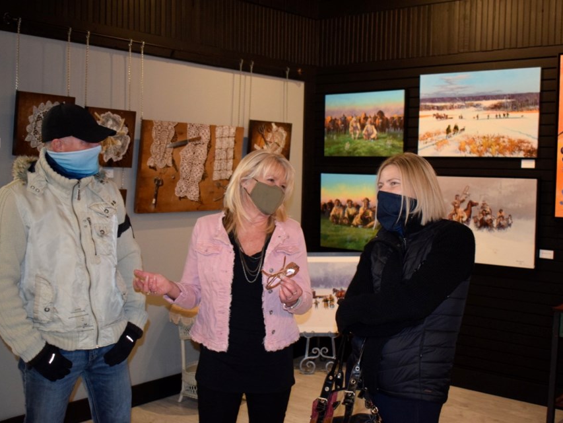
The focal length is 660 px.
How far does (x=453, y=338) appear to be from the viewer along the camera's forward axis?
2.29 metres

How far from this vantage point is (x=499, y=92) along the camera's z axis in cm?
515

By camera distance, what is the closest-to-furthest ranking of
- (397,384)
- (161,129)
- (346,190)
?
(397,384) → (161,129) → (346,190)

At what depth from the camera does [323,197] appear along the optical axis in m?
6.21

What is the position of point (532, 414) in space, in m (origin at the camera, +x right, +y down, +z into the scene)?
(1.85, 1.50, 4.89)

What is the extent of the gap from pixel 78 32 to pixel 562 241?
147 inches

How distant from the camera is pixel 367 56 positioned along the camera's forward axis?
19.5ft

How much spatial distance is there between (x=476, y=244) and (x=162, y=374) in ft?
8.84

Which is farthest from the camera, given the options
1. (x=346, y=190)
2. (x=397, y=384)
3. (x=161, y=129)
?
(x=346, y=190)

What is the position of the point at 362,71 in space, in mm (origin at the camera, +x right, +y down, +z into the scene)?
(725, -1257, 5984)

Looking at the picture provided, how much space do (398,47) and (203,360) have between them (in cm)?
397

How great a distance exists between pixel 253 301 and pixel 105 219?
638 millimetres

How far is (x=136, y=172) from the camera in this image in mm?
4831

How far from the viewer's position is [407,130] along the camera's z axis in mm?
5696

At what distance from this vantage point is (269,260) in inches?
101

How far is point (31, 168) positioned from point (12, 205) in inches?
7.4

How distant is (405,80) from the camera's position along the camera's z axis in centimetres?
569

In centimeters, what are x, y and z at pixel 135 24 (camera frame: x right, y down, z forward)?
(-106, -136, 482)

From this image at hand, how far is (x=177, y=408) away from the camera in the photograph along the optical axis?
4962mm

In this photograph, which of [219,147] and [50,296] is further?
[219,147]

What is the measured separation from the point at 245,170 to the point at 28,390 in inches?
44.2

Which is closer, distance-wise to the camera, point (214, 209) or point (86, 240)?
point (86, 240)

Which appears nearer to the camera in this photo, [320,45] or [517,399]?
[517,399]
